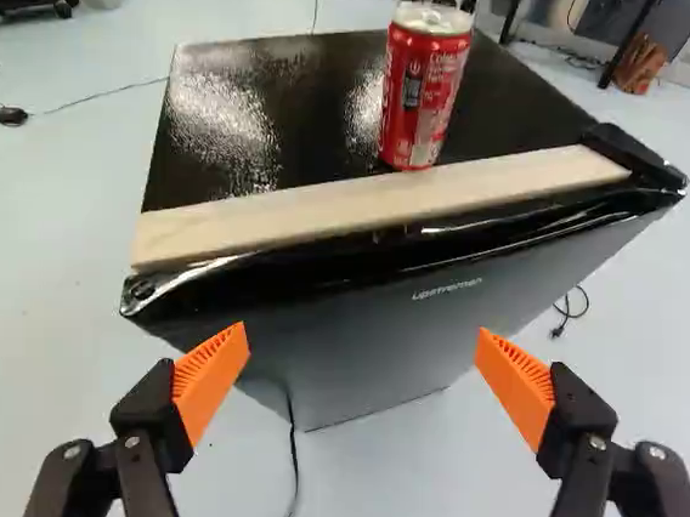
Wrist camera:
Prompt: Give the depth of pixel [597, 64] relative to the camera.
Response: 2476 mm

Prompt: Quick one: depth of the pale wooden strip seen at [366, 205]?
Response: 241 mm

Prompt: what is distance of the red soda can seen at [424, 94] to the camera
Response: 207 mm

Prompt: Which is further off, pixel [533, 89] or pixel [474, 157]?
Response: Pixel [533, 89]

Prompt: Tell me the distance between the camera and pixel [673, 123].
Response: 1918 mm

